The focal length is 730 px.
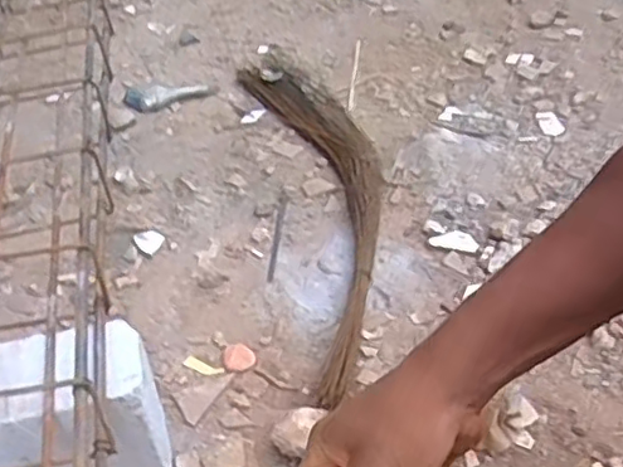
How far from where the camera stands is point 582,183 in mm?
1126

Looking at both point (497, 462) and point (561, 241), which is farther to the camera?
point (497, 462)

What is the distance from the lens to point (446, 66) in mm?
1405

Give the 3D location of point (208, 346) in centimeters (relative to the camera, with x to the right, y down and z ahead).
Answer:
(-13.3, 14.8, 94.1)

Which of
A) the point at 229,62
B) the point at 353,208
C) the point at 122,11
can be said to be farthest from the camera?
the point at 122,11

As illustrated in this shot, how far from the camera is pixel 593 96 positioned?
1.279 m

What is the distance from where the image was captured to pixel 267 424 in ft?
2.747

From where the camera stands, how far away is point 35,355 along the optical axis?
68.4cm

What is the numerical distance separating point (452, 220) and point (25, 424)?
664 mm

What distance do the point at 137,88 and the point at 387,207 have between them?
58.5cm

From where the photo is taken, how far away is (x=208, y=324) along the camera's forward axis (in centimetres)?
97.1

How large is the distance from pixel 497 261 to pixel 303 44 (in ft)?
2.297

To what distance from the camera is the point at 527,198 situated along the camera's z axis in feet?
3.622

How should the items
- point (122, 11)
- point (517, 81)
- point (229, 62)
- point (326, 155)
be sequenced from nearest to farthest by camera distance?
point (326, 155) < point (517, 81) < point (229, 62) < point (122, 11)

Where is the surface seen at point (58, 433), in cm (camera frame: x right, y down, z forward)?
(-22.0, 17.5, 62.8)

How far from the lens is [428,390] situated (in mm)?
402

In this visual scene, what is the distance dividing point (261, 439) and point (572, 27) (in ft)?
3.505

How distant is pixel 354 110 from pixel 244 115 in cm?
19.6

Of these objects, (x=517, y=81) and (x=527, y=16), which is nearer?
(x=517, y=81)

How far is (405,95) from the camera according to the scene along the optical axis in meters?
1.358

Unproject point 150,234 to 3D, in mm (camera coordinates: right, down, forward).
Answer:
(-244, 4, 1119)

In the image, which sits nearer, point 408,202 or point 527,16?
point 408,202

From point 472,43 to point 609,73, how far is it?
0.259 m
